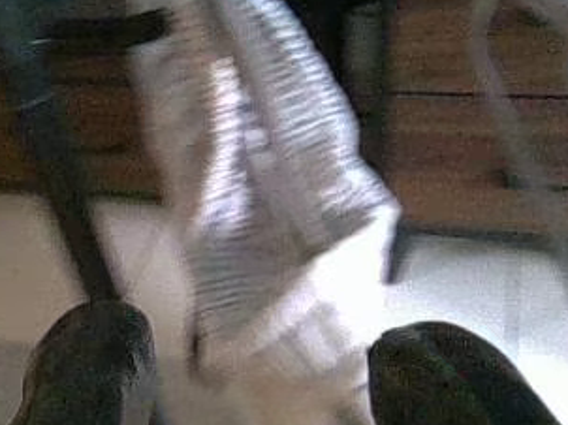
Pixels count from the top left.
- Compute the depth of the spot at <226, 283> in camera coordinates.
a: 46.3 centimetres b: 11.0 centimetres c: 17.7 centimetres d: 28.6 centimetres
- d
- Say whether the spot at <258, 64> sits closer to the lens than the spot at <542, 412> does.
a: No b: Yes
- a
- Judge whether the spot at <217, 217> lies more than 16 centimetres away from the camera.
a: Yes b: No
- a
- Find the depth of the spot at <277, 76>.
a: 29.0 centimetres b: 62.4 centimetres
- a
